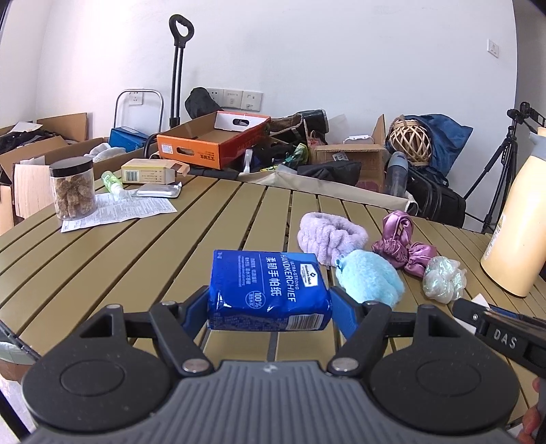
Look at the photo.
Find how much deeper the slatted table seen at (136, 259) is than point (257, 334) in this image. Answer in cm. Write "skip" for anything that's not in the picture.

About 7.2 cm

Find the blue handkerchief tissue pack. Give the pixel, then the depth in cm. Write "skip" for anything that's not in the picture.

(268, 290), 13.3 cm

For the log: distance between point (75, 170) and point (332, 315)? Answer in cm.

About 41.8 cm

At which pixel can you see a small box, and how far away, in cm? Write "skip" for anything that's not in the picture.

(149, 172), 49.9 cm

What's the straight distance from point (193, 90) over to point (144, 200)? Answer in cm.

About 76.2 cm

